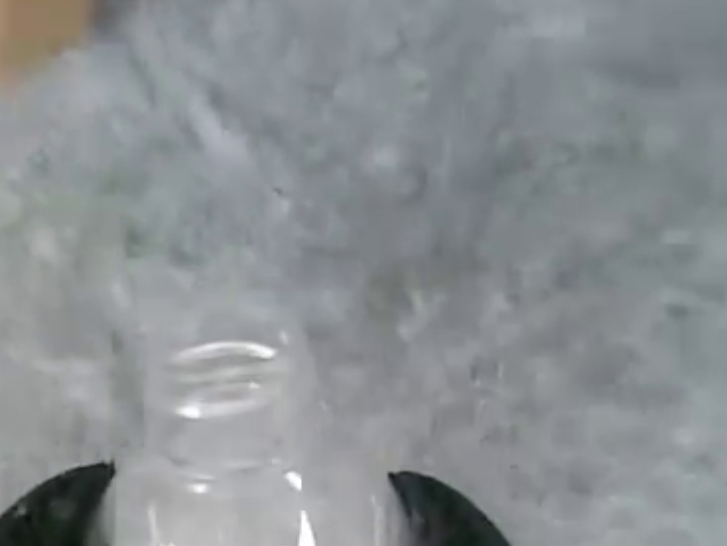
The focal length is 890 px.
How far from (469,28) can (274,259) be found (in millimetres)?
50

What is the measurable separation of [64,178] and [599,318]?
99 mm

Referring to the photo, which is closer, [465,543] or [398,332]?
[465,543]

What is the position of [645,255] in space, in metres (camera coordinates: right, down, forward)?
(0.050, -0.003, 0.163)

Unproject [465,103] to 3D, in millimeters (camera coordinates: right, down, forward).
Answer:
(17, -28, 152)

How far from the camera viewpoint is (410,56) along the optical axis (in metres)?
0.15

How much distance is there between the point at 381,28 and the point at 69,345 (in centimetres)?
7.9

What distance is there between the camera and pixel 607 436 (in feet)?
0.58

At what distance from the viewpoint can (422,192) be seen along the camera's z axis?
15.6 centimetres

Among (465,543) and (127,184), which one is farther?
(127,184)

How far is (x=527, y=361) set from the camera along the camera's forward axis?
0.555 ft

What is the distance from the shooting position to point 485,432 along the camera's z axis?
0.570 feet

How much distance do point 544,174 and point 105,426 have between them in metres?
0.09

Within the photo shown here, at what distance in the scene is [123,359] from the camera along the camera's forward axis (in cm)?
16.3

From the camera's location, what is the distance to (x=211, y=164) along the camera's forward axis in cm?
15.2

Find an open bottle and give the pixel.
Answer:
(233,533)

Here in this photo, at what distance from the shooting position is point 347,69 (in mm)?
148
